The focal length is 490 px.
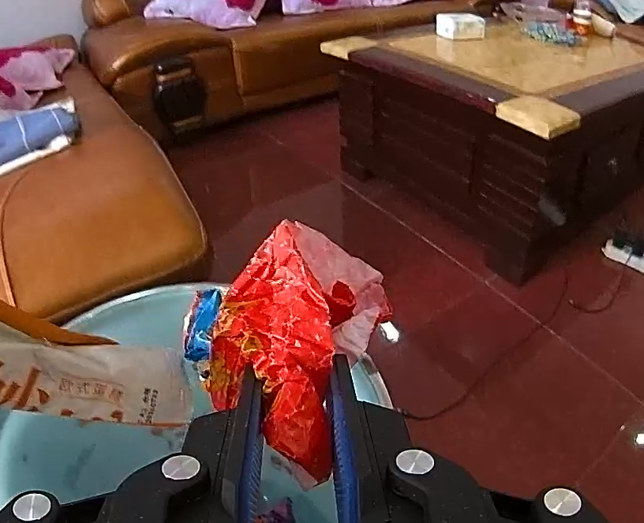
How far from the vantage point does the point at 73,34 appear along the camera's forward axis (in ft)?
6.933

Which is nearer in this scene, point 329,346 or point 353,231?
point 329,346

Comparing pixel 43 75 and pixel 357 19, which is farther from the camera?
pixel 357 19

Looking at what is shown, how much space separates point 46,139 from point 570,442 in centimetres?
129.7

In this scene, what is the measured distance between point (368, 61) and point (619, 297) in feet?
2.999

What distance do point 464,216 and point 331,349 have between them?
1.182 metres

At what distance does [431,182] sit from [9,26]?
2193mm

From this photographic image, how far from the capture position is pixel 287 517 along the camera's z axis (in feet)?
1.170

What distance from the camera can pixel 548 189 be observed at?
99.6 centimetres

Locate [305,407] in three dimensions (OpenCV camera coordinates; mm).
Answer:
(-3, 32, 104)

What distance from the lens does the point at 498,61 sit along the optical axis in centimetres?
119.5

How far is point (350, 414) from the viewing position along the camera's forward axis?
95 millimetres

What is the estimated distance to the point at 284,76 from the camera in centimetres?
190.1

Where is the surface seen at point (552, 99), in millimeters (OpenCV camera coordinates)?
(527, -362, 978)

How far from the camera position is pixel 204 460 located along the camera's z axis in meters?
0.082

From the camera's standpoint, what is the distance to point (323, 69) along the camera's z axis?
78.30 inches

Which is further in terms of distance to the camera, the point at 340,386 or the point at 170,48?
the point at 170,48

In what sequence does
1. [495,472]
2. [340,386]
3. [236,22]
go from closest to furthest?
[340,386]
[495,472]
[236,22]

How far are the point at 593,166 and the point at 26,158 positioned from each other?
1.374 meters

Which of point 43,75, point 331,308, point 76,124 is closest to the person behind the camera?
point 331,308

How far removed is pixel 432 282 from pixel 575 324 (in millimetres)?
376

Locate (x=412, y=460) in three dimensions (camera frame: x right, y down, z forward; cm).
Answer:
(1.6, 3.4, 7.9)

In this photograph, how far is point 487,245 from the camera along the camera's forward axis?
1194 mm
